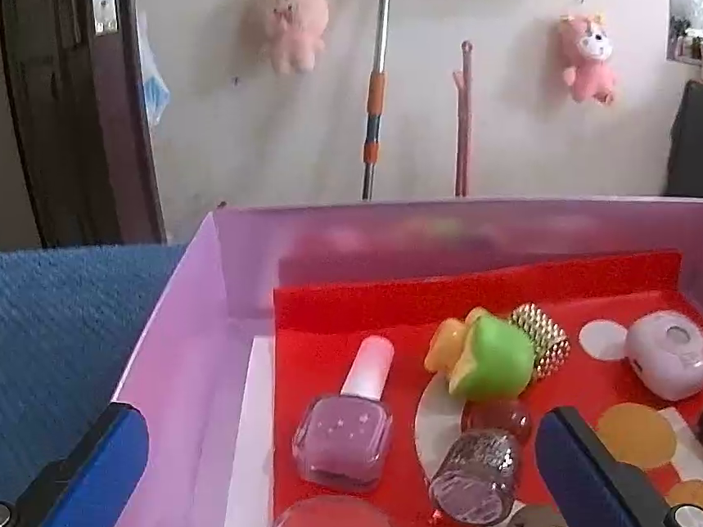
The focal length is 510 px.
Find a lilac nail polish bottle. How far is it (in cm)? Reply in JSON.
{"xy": [340, 443], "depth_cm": 18.3}
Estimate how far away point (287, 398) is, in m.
0.230
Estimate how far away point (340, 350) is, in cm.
25.6
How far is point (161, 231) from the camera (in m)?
0.685
